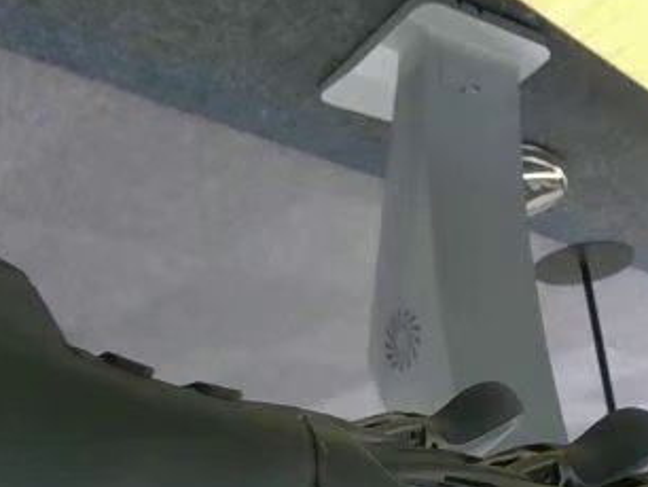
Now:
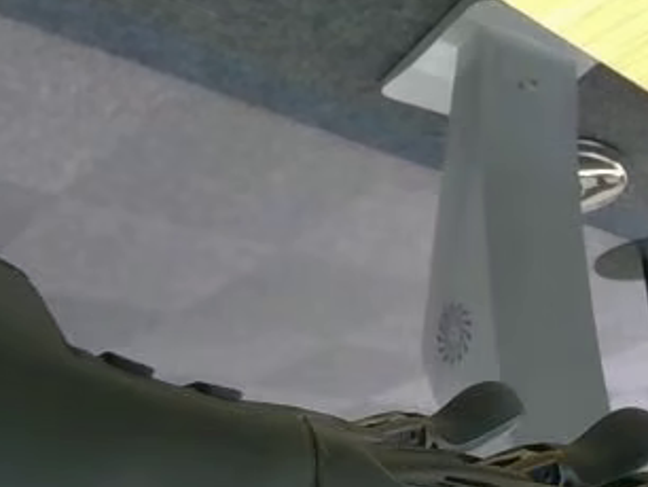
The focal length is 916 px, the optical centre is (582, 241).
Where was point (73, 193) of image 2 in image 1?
out of view
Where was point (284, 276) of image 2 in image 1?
[216, 288]
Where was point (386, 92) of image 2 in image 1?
[324, 97]
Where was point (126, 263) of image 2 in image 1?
[48, 278]
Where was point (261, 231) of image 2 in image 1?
[192, 242]
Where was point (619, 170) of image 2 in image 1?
[559, 174]
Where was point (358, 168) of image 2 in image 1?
[295, 175]
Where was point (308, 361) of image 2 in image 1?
[239, 375]
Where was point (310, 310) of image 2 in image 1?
[242, 322]
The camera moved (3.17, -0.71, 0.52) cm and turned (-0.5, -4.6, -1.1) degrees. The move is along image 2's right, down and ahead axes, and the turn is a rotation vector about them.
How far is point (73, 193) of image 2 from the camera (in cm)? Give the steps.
In image 1: out of view, so can't triangulate
Depth ≈ 188.9 cm
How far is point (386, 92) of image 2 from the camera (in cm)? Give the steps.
In image 1: (324, 97)
Lens distortion: small
Without the rotation = (324, 97) rotated by (0.5, 4.6, 1.1) degrees = (404, 87)
Disparity in x = 404 - 386 = 18 px
Pixels from centre = 404 - 582 = -178 px
Depth = (focal length × move right - pixels from centre × move ahead) / disparity = (916 × 3.17 - (-178) × 0.52) / 18 = (2903.72 - (-92.56)) / 18 = 2996.28 / 18 = 166.5 cm
